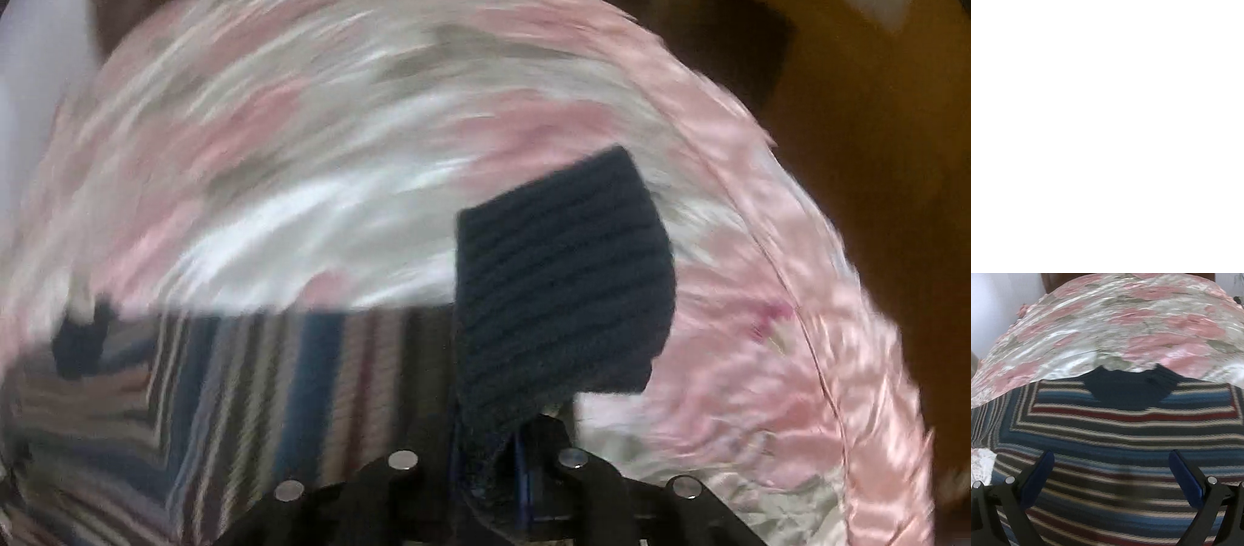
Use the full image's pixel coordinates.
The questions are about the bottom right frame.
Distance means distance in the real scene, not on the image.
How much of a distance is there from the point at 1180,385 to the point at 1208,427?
3.57 inches

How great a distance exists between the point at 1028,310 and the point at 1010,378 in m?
0.959

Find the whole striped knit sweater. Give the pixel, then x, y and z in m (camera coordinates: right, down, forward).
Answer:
(1122, 445), at (0.022, 0.053, 0.199)

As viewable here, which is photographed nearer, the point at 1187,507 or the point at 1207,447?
the point at 1187,507

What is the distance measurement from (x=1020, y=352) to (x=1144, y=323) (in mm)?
467

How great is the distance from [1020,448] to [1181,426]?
0.928 ft

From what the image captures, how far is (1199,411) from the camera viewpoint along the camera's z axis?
0.191 m

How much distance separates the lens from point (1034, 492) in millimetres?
71

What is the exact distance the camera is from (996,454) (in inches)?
8.68

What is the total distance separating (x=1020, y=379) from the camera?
13.27 inches

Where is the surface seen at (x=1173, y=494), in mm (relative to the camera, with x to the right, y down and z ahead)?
(85, 110, 141)

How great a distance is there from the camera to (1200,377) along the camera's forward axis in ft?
0.747

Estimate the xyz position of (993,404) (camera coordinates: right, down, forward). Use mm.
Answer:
(-331, -17, 306)

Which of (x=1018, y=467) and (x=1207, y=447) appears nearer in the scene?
(x=1207, y=447)

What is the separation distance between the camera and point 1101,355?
320 millimetres

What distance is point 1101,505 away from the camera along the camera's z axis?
15.5cm

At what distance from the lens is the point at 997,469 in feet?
0.656

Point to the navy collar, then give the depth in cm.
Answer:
(1129, 386), 25.2 cm

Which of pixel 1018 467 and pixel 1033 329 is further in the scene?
pixel 1033 329
